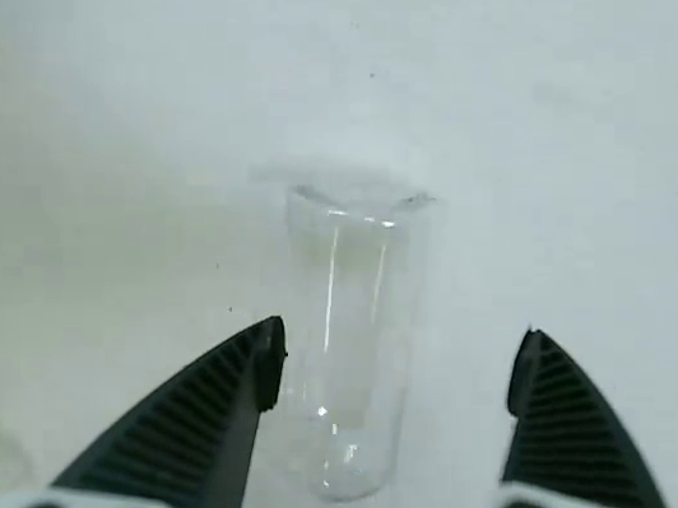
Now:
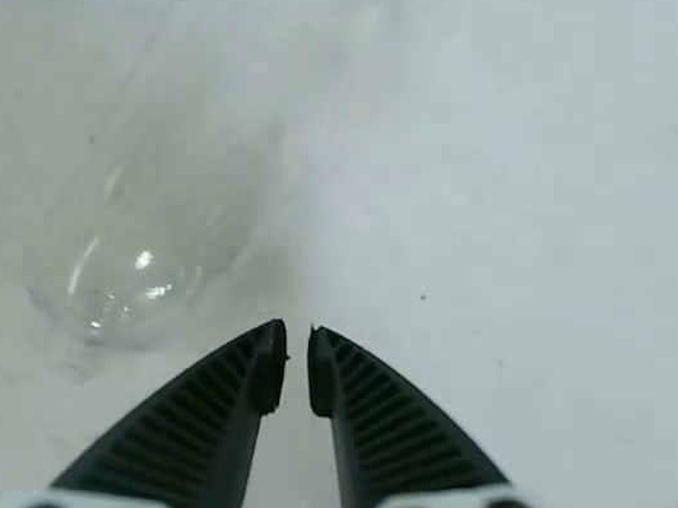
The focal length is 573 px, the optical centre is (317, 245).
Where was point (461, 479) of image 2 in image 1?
on the gripper
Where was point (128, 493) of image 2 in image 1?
on the gripper
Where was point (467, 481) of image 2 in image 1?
on the gripper
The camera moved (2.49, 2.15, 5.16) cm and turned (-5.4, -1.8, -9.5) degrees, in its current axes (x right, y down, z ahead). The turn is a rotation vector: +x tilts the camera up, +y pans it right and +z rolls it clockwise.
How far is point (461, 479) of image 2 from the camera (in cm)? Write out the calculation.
Same point in image 1: it moves with the camera, so can't triangulate
Depth by eye ≈ 8.7 cm
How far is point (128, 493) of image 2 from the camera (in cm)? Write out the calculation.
Same point in image 1: it moves with the camera, so can't triangulate
Depth by eye ≈ 8.3 cm
